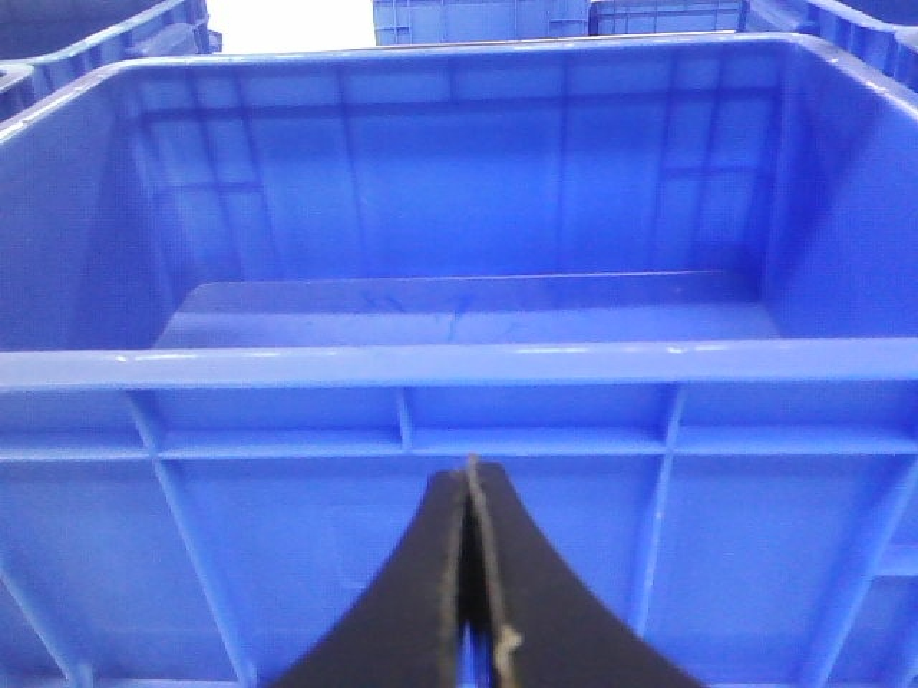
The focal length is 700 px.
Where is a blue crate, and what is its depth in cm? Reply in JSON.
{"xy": [456, 25], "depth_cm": 141.1}
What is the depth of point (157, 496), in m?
0.20
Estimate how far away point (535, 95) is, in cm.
43.8
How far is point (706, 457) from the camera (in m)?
0.19
